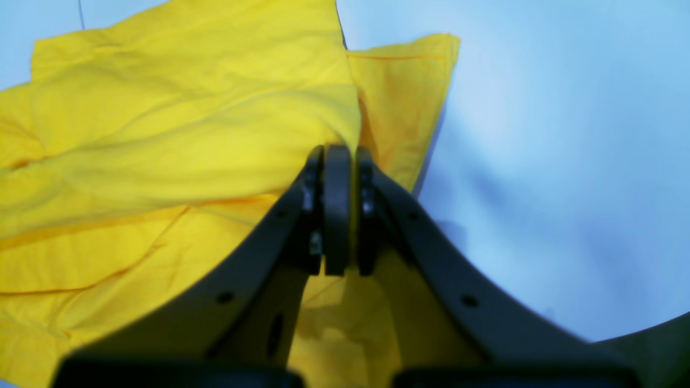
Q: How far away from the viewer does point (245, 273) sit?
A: 6.5 cm
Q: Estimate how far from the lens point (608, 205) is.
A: 17.8 cm
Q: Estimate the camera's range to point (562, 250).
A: 18.3 cm
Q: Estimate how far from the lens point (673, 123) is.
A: 17.2 cm
